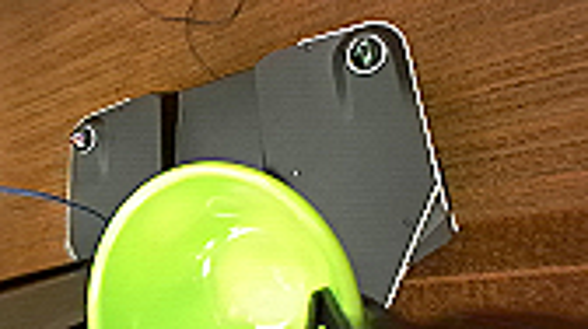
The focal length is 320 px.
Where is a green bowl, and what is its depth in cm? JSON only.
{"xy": [218, 253], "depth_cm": 16.3}
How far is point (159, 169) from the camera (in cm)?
54.6
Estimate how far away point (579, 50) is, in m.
0.507
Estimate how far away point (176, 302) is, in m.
0.149
